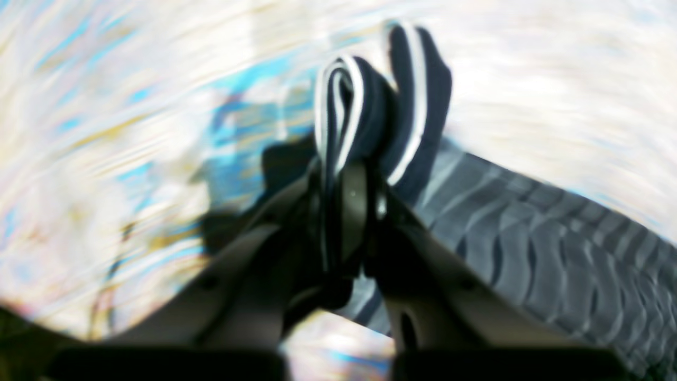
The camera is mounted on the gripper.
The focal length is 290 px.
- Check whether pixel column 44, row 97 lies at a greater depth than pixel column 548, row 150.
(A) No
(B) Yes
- A
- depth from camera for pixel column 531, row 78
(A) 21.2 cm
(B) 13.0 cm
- A
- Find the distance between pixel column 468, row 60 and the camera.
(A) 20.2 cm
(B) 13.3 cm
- A
